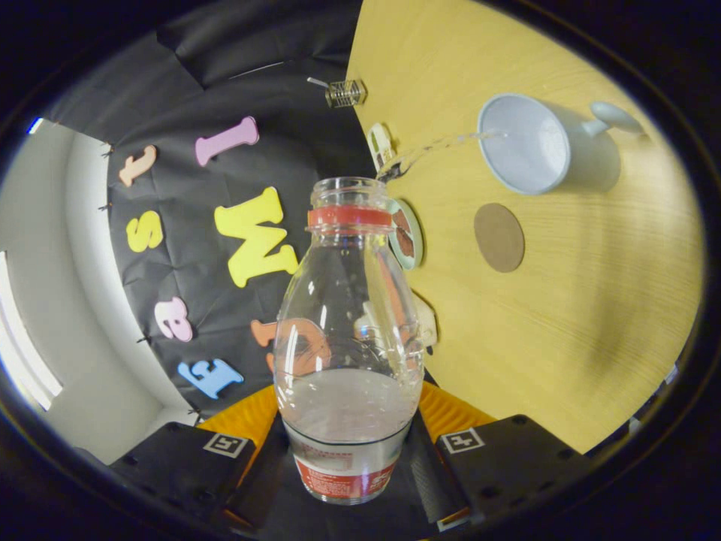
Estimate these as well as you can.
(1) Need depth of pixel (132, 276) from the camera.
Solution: about 34 inches
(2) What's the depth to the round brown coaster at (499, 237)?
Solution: about 10 inches
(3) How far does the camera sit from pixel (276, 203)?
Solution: about 31 inches
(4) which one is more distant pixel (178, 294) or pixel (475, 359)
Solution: pixel (178, 294)
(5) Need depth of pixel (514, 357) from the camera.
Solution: about 10 inches
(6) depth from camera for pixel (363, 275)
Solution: about 3 inches
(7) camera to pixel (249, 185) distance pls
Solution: about 31 inches
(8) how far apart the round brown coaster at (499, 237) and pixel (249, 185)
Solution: about 32 inches
